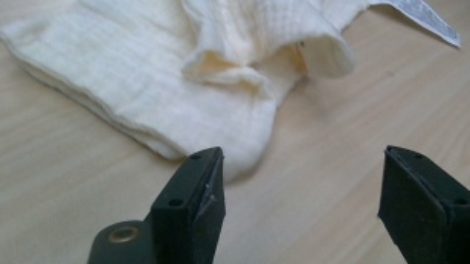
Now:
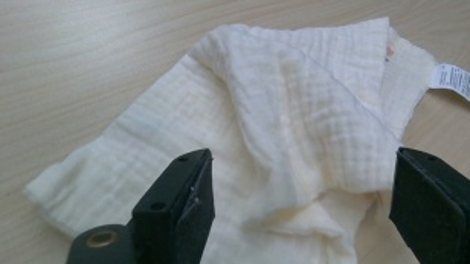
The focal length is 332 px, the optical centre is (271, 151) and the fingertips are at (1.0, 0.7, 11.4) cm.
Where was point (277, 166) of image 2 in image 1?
[207, 20]
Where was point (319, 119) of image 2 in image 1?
out of view
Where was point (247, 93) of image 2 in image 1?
out of view
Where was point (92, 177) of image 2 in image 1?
[55, 33]
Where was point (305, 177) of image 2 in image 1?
[238, 45]
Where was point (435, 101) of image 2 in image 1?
[375, 16]
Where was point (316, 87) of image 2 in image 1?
out of view
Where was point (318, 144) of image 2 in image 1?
[250, 19]
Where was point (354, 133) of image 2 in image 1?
[275, 0]
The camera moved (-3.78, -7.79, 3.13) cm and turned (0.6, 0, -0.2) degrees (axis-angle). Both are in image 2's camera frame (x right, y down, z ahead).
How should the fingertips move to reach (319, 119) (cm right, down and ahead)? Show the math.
Match in image 1: out of view, so can't triangulate
Estimated depth ≈ 17.5 cm
Right of the camera = (x − centre x) × depth ÷ focal length = (319 − 271) × 17.5 ÷ 332 = 2.5 cm
Down from the camera = (y − centre y) × depth ÷ focal length = (119 − 151) × 17.5 ÷ 332 = -1.7 cm
From the fingertips = (right, down, depth) − fingertips = (2.5, -1.7, 17.5) − (1.0, 0.7, 11.4) = (1.5, -2.4, 6.1) cm
Between the fingers? no
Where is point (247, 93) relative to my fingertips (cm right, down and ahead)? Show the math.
Match in image 1: out of view, so can't triangulate
Estimated depth ≈ 18.2 cm
Right of the camera = (x − centre x) × depth ÷ focal length = (247 − 271) × 18.2 ÷ 332 = -1.3 cm
Down from the camera = (y − centre y) × depth ÷ focal length = (93 − 151) × 18.2 ÷ 332 = -3.2 cm
From the fingertips = (right, down, depth) − fingertips = (-1.3, -3.2, 18.2) − (1.0, 0.7, 11.4) = (-2.3, -3.9, 6.8) cm
Between the fingers? no
